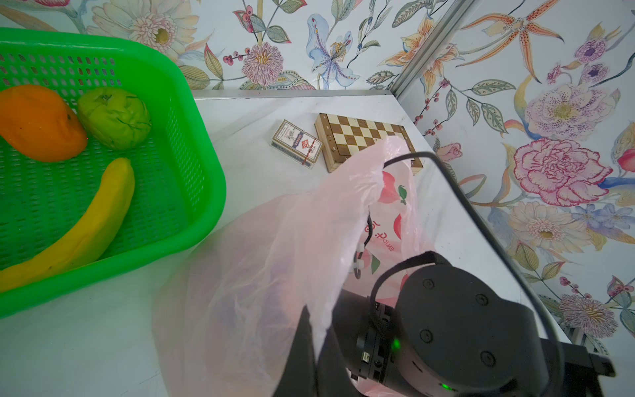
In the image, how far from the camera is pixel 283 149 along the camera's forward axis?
408 millimetres

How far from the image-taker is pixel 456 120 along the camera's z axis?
63.1 cm

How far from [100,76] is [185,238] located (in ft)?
0.787

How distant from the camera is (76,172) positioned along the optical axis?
271 millimetres

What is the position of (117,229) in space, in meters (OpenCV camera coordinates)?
(-0.220, 0.039, 0.248)

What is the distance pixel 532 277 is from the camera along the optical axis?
566 mm

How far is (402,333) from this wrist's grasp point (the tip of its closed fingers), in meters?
0.060

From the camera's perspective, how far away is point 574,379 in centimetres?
14.2

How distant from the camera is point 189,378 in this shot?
0.222 metres

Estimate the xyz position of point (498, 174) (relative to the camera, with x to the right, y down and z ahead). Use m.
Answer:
(0.481, -0.044, 0.578)

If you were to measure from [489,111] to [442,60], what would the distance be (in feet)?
0.625

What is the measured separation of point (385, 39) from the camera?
566 millimetres

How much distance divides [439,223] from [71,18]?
2.241 feet

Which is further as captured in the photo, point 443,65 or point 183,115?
point 443,65

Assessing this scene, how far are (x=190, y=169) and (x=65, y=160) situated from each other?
15.0 cm

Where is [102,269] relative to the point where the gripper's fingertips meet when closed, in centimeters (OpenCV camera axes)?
(-16.1, 0.3, 7.5)

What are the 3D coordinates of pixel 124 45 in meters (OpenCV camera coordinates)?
(-0.233, -0.168, 0.271)

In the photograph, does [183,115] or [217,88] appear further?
[217,88]

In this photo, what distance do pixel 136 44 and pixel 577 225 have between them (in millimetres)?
858

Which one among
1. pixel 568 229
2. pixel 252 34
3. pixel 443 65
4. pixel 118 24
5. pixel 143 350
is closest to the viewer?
pixel 143 350

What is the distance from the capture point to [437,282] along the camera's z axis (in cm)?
13.2

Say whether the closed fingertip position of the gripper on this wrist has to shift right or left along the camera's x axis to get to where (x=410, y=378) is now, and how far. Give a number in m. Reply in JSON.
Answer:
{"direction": "right", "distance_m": 0.056}

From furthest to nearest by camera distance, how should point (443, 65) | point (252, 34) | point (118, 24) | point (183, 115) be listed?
point (443, 65) → point (252, 34) → point (118, 24) → point (183, 115)

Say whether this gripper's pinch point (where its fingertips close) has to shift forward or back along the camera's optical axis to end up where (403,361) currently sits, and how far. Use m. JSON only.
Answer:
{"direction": "forward", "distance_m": 0.033}

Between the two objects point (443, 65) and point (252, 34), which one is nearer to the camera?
point (252, 34)

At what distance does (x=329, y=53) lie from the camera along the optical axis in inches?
20.82

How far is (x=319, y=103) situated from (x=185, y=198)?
359 mm
